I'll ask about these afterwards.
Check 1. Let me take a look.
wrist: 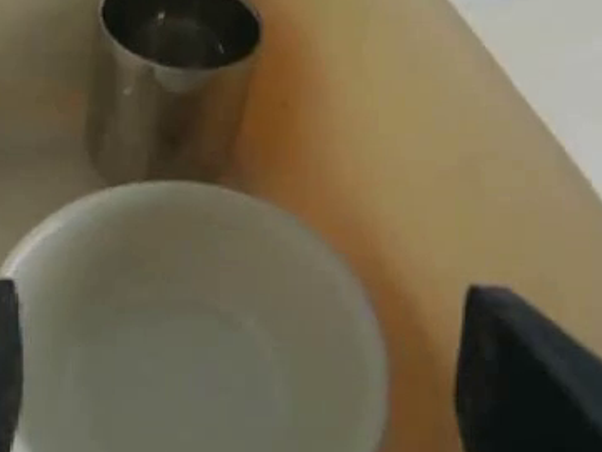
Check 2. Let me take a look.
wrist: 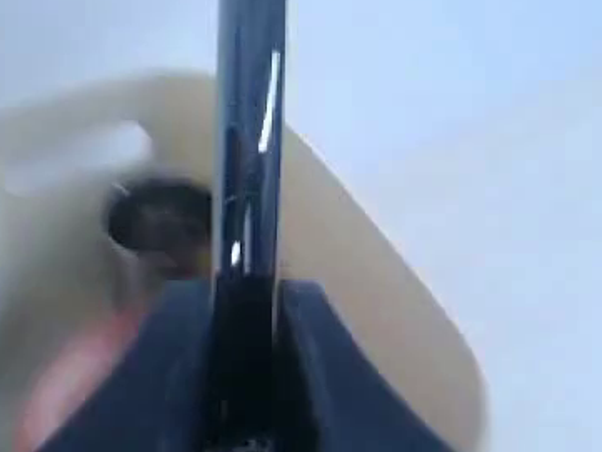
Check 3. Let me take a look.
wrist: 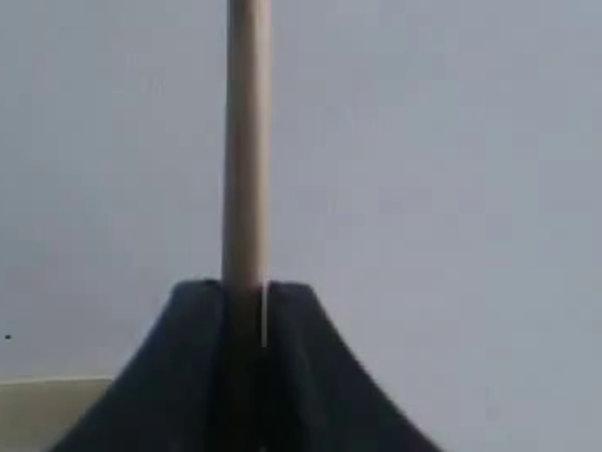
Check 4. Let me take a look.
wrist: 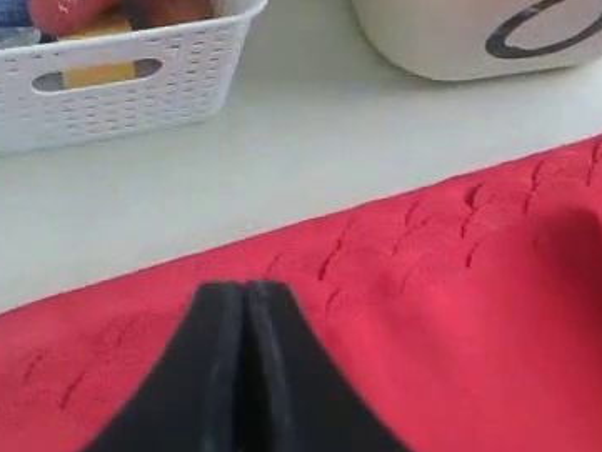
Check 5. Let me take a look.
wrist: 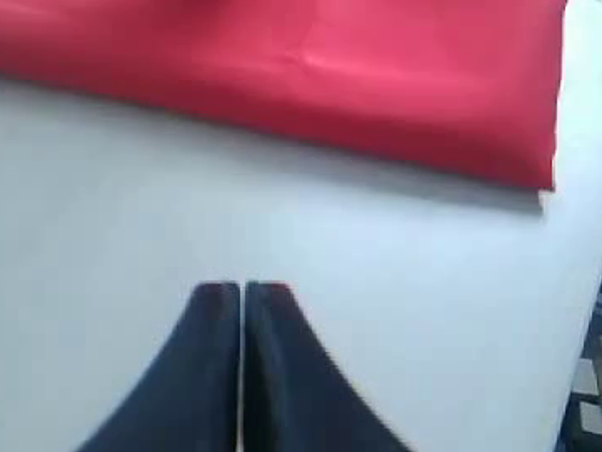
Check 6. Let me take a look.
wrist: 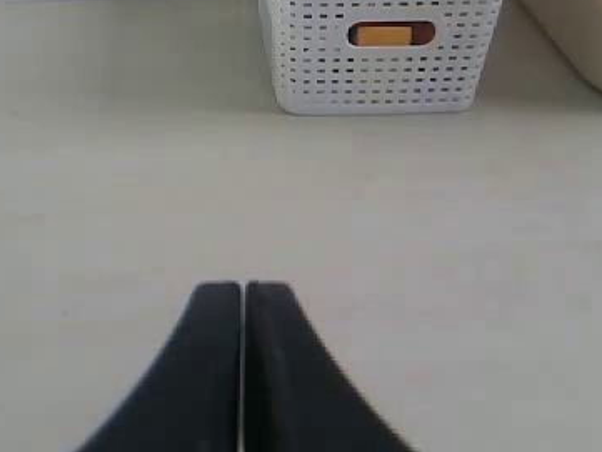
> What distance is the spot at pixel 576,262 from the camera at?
16.8 inches.
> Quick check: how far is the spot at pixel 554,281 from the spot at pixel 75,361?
9.0 inches.
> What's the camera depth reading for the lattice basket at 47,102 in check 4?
13.2 inches.
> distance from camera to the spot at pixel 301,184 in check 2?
15.5 inches.
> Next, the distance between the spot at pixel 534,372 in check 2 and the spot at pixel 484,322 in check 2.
1.5 inches.
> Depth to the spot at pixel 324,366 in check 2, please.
3.5 inches.
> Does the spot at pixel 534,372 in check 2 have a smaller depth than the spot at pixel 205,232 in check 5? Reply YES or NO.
NO.
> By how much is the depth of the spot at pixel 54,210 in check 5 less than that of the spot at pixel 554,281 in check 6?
2.3 inches.
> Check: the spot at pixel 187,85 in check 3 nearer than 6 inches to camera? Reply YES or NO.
NO.
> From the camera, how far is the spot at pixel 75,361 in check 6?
14.1 inches.
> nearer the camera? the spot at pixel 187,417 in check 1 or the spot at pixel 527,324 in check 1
The spot at pixel 527,324 in check 1.
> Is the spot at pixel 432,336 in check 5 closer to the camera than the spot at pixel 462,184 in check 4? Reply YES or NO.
YES.
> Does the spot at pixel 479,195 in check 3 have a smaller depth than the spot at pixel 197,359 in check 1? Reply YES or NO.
NO.
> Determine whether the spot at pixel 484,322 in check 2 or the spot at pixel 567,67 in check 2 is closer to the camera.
The spot at pixel 484,322 in check 2.
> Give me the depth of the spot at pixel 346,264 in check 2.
14.6 inches.
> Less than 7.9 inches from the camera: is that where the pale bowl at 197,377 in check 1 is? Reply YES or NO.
NO.
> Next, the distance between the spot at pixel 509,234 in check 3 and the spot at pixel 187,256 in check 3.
7.1 inches.
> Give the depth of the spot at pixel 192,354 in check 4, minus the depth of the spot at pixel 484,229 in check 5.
-11.1 inches.
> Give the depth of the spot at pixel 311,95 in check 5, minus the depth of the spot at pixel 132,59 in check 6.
-6.9 inches.
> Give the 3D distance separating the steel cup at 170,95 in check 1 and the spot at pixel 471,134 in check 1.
4.5 inches.
